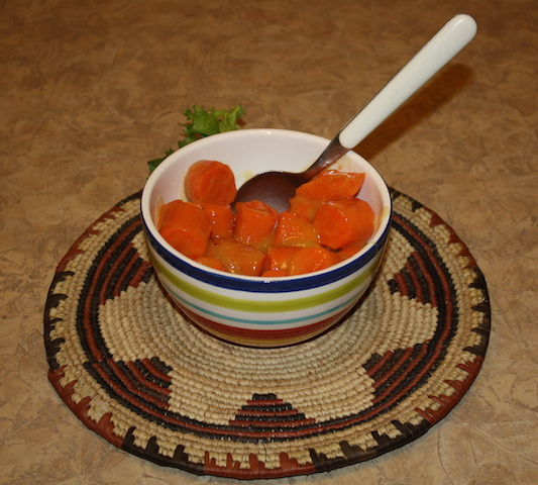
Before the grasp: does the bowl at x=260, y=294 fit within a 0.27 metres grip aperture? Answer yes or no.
Yes.

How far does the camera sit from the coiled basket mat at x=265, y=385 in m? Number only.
0.568

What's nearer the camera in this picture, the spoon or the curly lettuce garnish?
spoon

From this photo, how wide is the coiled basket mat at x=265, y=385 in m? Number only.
0.249

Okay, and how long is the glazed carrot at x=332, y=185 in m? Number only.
0.041

